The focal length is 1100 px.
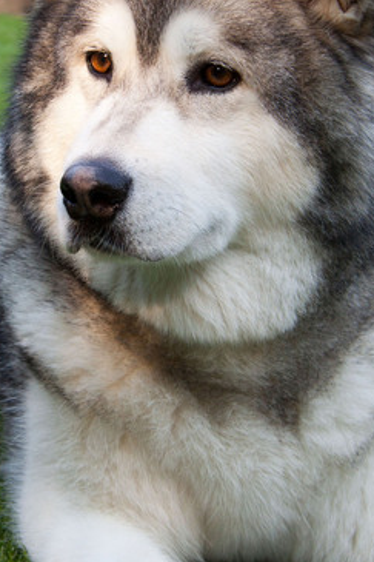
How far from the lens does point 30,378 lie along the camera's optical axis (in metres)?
2.71

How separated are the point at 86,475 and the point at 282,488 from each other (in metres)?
0.44

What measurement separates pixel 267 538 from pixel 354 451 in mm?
289

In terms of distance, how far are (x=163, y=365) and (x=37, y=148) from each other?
571mm

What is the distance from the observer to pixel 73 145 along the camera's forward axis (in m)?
2.26

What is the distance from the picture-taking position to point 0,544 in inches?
101

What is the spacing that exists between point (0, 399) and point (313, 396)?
106 cm

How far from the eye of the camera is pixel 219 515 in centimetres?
247

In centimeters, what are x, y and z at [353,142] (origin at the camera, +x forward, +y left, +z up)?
(235, -35, 29)

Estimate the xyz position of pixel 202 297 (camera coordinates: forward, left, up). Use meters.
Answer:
(2.39, -0.03, -0.04)

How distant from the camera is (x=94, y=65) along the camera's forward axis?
2422 mm

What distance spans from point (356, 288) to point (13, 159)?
2.83 feet

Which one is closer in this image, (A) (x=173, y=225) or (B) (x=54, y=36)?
(A) (x=173, y=225)

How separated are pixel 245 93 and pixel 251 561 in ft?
3.60

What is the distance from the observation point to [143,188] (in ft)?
6.91

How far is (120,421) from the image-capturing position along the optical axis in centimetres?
245

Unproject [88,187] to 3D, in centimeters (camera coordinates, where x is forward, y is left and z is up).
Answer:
(207, 18, 18)

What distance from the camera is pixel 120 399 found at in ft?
8.03

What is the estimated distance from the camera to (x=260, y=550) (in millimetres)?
2547
